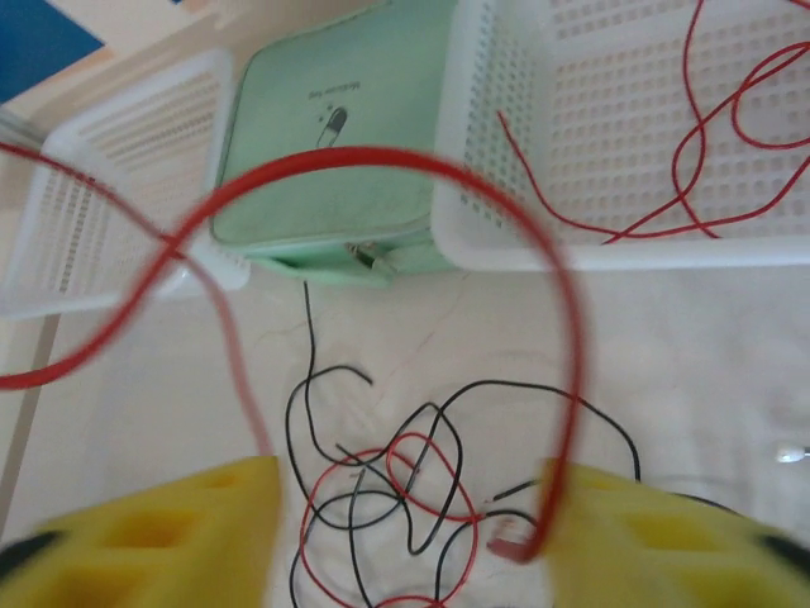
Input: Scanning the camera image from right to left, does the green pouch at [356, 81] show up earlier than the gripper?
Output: no
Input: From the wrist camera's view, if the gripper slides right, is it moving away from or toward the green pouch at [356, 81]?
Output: away from
